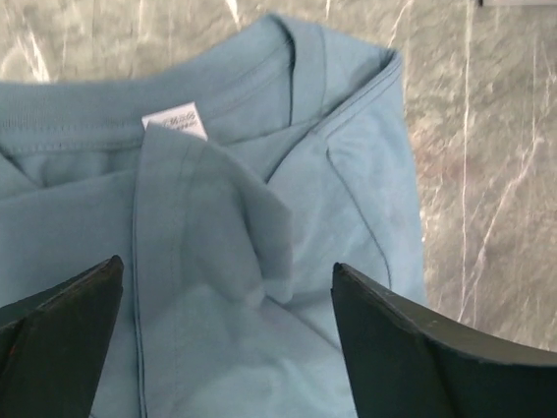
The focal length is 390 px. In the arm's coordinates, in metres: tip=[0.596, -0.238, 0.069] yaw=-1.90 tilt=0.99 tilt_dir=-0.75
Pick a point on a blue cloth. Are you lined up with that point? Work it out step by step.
Blue cloth: pixel (228, 226)
Spot straight below the gripper: (181, 258)
Offset right in the image ≈ 0.023 m
Offset up in the image ≈ 0.015 m
Image right, in the arm's axes = (cos(yaw), sin(yaw)) = (cos(-1.90), sin(-1.90)) = (-0.323, -0.946)
Image up, in the arm's axes = (-sin(yaw), cos(yaw)) = (0.946, -0.323)
Move = offset right × image right + offset up × image up = 0.023 × (-0.323, -0.946) + 0.015 × (0.946, -0.323) = (0.007, -0.027) m
Target = tip + move = (0.596, -0.238) + (0.007, -0.027) = (0.603, -0.265) m
Distance to move = √(0.007² + (-0.027)²) = 0.028 m
Lined up (within 0.02 m)? 0.028 ≥ 0.02, so no
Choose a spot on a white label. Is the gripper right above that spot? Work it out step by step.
White label: pixel (182, 118)
Spot straight below the gripper: (181, 258)
Offset right in the image ≈ -0.001 m
Offset up in the image ≈ 0.067 m
Image right, in the arm's axes = (cos(yaw), sin(yaw)) = (cos(-1.90), sin(-1.90)) = (-0.323, -0.946)
Image up, in the arm's axes = (-sin(yaw), cos(yaw)) = (0.946, -0.323)
Move = offset right × image right + offset up × image up = -0.001 × (-0.323, -0.946) + 0.067 × (0.946, -0.323) = (0.064, -0.021) m
Target = tip + move = (0.596, -0.238) + (0.064, -0.021) = (0.660, -0.259) m
Distance to move = √(0.064² + (-0.021)²) = 0.067 m
Lined up (within 0.02 m)? 0.067 ≥ 0.02, so no
